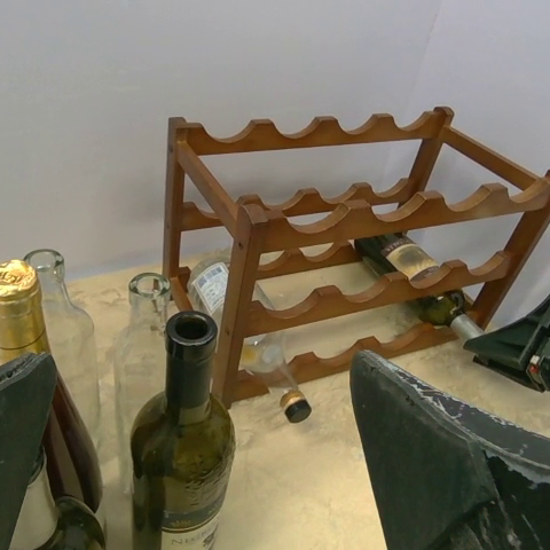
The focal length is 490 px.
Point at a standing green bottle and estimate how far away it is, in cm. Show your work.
Location: (186, 448)
Endpoints: (132, 430), (234, 430)
Size in pixels = 234 - 132 = 102 px
True size ≈ 7.0 cm
Distance = focal length * true size / size in pixels = 490 * 7.0 / 102 = 33.6 cm
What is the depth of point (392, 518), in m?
0.111
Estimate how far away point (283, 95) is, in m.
0.733
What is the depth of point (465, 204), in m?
0.542
